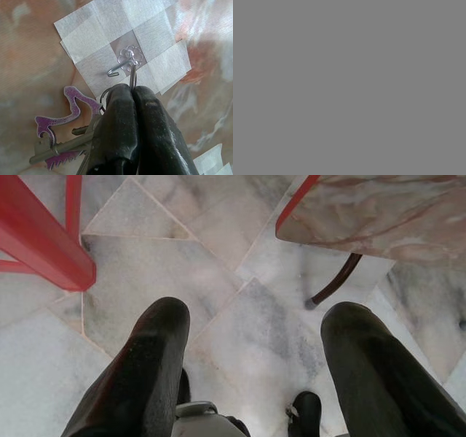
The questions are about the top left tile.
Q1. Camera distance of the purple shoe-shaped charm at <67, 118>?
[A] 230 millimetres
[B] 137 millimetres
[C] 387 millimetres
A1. [B] 137 millimetres

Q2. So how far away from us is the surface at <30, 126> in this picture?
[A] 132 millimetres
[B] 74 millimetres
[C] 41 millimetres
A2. [A] 132 millimetres

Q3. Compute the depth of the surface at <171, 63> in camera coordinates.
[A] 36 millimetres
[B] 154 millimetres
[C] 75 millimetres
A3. [B] 154 millimetres

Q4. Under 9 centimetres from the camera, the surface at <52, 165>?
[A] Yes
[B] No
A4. [B] No

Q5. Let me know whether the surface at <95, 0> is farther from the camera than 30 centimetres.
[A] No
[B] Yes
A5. [A] No

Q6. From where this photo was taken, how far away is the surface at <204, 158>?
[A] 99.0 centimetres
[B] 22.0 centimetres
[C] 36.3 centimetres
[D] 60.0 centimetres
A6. [B] 22.0 centimetres

